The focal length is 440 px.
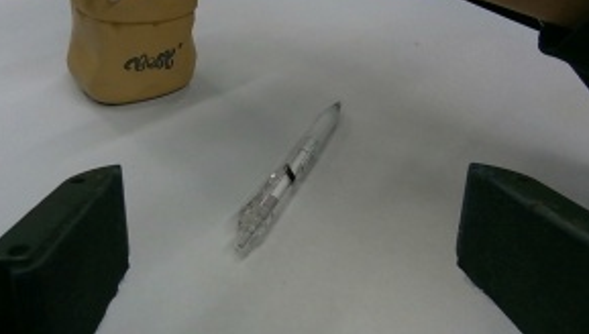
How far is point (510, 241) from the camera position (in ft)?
0.281

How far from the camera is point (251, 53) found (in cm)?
35.9

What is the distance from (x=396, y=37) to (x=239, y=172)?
0.825 ft

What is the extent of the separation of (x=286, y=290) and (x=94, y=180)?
0.142 m

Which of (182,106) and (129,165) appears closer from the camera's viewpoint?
(129,165)

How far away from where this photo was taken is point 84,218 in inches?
2.96

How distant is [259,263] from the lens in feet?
0.717

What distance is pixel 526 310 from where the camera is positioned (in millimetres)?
83

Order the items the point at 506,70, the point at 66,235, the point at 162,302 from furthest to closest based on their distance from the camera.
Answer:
the point at 506,70, the point at 162,302, the point at 66,235

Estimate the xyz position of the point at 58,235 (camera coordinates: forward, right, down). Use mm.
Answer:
(68, -38, 11)

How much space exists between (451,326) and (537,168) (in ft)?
0.538

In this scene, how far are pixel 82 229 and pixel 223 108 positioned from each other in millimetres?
231

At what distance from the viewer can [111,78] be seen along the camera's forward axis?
0.260 m

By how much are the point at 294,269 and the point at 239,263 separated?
27 mm

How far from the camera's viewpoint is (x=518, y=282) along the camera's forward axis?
0.277 feet

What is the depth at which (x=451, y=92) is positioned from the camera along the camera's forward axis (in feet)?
1.235

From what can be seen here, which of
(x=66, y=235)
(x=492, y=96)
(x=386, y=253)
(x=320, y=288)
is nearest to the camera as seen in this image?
(x=66, y=235)

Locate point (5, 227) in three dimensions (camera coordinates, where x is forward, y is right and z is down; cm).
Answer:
(20.0, -13.9, 2.9)

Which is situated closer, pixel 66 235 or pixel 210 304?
pixel 66 235

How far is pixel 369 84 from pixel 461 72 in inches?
3.97

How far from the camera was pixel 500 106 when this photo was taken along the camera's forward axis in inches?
14.80

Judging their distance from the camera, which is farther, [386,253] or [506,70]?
[506,70]

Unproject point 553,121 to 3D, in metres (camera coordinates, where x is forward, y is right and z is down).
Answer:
(0.377, 0.210, -0.038)
